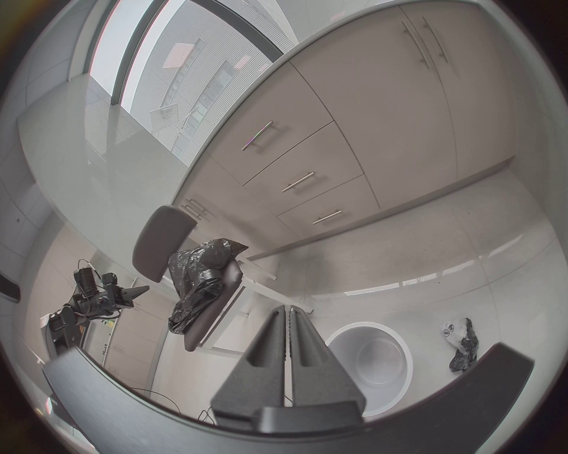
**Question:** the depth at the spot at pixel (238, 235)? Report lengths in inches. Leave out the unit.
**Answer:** 37.8

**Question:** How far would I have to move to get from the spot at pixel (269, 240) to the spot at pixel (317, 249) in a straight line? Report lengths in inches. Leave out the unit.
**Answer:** 11.7

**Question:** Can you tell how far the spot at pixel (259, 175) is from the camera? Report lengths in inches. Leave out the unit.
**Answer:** 23.4

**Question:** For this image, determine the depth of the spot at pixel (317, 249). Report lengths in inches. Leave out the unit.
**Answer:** 35.6

